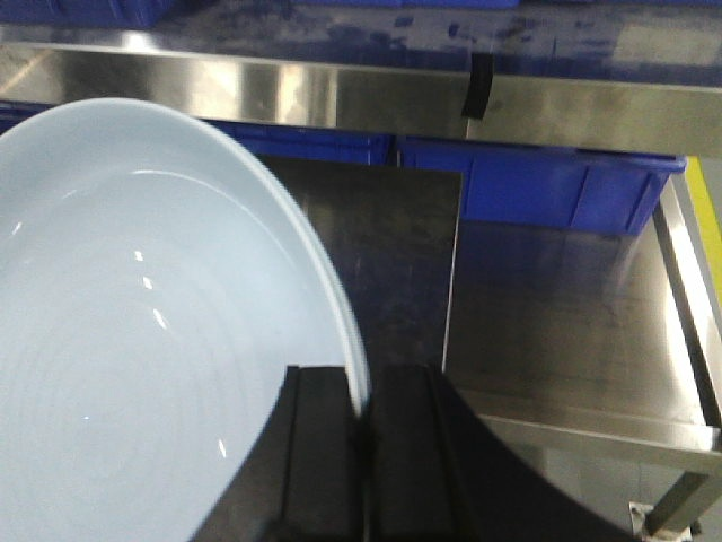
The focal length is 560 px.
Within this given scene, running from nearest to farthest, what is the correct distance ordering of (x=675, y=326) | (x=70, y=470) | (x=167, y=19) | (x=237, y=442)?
(x=237, y=442) < (x=70, y=470) < (x=167, y=19) < (x=675, y=326)

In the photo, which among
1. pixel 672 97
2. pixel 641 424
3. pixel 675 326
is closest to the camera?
pixel 672 97

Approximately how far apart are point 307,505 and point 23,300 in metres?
0.147

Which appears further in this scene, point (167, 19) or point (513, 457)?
point (167, 19)

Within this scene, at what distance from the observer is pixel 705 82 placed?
0.408m

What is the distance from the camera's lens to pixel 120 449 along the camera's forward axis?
0.179 metres

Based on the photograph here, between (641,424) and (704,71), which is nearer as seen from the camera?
(704,71)

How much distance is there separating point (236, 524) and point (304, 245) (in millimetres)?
69

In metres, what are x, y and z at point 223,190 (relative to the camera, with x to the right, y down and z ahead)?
(-0.040, -0.018, 0.162)

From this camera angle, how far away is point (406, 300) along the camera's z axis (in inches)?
15.92

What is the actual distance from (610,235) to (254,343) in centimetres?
102.5

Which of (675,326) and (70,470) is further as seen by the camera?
(675,326)

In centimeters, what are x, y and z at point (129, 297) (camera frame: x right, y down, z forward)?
(-7.6, 1.4, 18.5)

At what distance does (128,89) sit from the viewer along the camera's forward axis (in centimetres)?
50.4

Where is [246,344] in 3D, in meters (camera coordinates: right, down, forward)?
(-0.035, 0.028, 0.171)

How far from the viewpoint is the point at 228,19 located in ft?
1.805

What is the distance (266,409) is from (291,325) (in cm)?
2.3

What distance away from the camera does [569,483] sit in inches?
42.56

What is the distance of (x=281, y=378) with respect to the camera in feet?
0.497

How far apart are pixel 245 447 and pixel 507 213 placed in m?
0.978

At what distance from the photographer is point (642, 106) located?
41.9cm

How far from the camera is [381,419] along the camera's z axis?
0.096 meters

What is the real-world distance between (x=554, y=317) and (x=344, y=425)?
0.887 m
